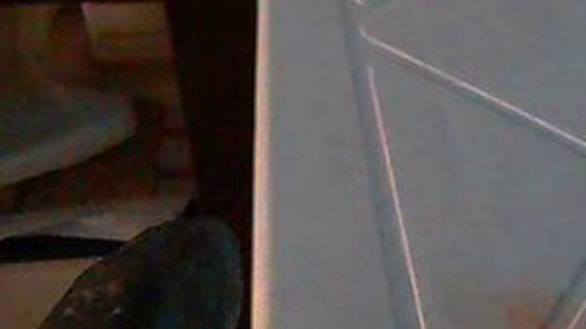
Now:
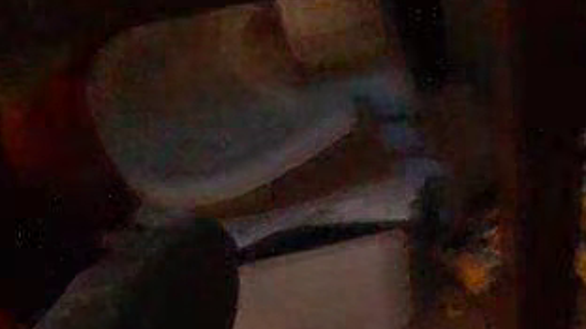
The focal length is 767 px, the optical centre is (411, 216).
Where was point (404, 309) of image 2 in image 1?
out of view
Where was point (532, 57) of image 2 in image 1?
[211, 124]
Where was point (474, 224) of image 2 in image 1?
hidden
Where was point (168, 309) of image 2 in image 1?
on the gripper
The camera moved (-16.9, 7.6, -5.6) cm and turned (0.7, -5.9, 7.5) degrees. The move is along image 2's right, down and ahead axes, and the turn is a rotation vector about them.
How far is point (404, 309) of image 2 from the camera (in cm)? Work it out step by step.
In image 1: out of view, so can't triangulate
Depth ≈ 99.8 cm
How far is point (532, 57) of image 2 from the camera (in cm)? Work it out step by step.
In image 1: (211, 124)
Lens distortion: small
Without the rotation = (211, 124) rotated by (-0.7, 5.9, -7.5) degrees = (284, 157)
Disparity in x = 284 - 532 = -248 px
Pixels from centre = 284 - 411 = -127 px
Depth = (focal length * move right - pixels from centre * move ahead) / disparity = (767 * (-16.9) - (-127) * (-5.6)) / (-248) = (-12962.3 - 711.2) / (-248) = -13673.5 / (-248) = 55.1 cm
